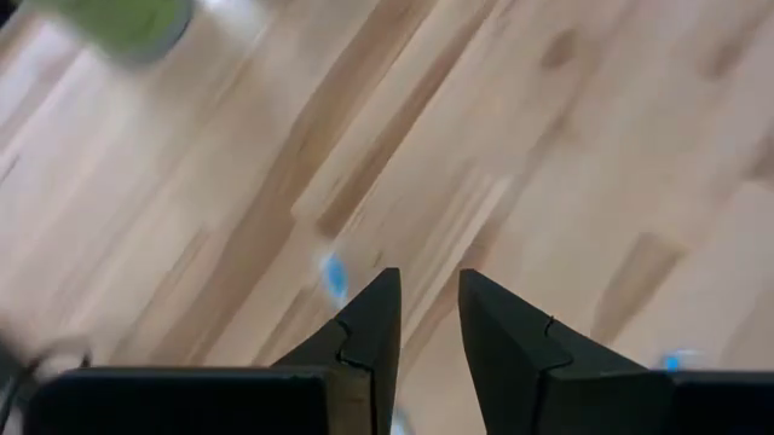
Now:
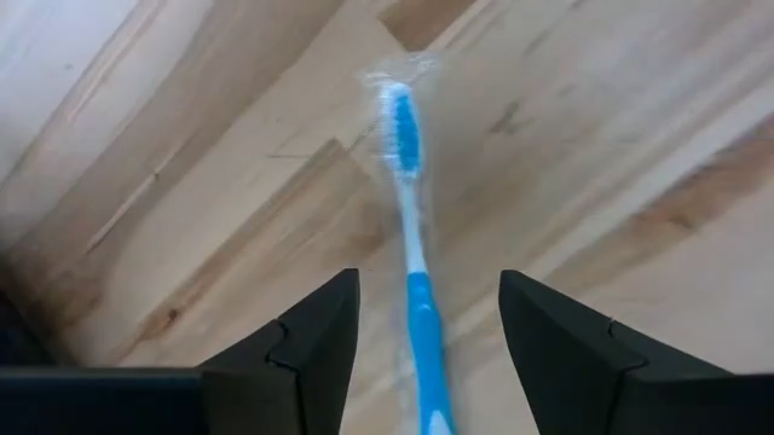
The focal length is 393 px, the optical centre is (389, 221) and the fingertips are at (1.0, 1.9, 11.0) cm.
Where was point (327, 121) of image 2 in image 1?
[297, 281]
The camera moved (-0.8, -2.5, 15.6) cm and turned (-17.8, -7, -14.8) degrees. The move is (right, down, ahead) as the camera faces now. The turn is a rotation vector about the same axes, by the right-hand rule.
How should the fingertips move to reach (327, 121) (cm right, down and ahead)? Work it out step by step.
In image 1: (297, 281)
Lens distortion: small
With the camera's turn undone = (297, 281) rotated by (17.8, 7, 14.8) degrees = (349, 140)
Parallax in x = 349 - 327 = 22 px
Pixels from centre = 349 - 389 = -40 px
Depth = (focal length * move right - pixels from centre * move ahead) / parallax = (393 * (-0.8) - (-40) * 15.6) / 22 = (-314.4 - (-624)) / 22 = 309.6 / 22 = 14.1 cm
Right of the camera = (x - centre x) * depth / focal length = (327 - 389) * 14.1 / 393 = -2.2 cm
Down from the camera = (y - centre y) * depth / focal length = (121 - 221) * 14.1 / 393 = -3.6 cm
Offset = (right, down, depth) - fingertips = (-2.2, -3.6, 14.1) - (1.0, 1.9, 11.0) = (-3.2, -5.5, 3.1) cm
Between the fingers? no
